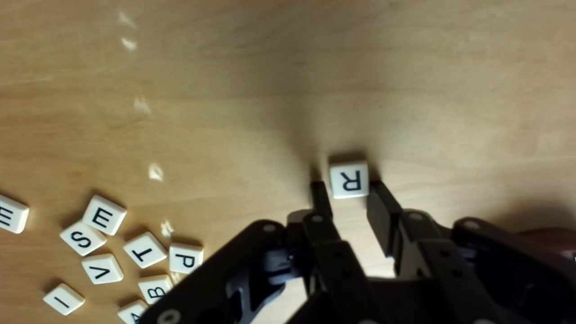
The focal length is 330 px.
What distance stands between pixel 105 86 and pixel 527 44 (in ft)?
0.611

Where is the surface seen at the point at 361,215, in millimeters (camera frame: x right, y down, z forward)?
(38, 27, 178)

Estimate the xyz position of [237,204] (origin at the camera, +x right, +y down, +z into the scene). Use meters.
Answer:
(-0.029, 0.021, 0.178)

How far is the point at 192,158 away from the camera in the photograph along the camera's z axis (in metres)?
0.167

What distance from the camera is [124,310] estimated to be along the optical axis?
212mm

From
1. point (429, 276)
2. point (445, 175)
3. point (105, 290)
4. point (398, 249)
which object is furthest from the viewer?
point (105, 290)

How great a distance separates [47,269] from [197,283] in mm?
169

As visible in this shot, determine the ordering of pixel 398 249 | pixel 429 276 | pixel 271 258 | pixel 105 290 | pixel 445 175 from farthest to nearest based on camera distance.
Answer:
pixel 105 290
pixel 445 175
pixel 398 249
pixel 271 258
pixel 429 276

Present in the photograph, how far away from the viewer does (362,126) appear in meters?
0.157

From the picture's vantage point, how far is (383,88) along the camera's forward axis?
0.488ft

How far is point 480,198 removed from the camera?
0.560ft

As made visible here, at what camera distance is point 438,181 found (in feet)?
0.549

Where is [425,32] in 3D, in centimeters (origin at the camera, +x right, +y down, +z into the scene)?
(5.7, -5.6, 13.8)

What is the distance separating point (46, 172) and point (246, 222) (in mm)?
108

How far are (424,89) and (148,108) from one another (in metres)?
0.128

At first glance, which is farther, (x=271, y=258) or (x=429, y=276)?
(x=271, y=258)

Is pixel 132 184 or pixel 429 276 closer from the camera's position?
pixel 429 276

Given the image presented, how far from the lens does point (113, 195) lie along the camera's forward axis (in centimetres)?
17.9

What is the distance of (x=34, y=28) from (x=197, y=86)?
0.237ft

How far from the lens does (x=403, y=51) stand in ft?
0.465

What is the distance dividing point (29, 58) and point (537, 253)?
0.214 metres

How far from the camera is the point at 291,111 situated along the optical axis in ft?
0.508

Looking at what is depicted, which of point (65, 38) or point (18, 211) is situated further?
point (18, 211)
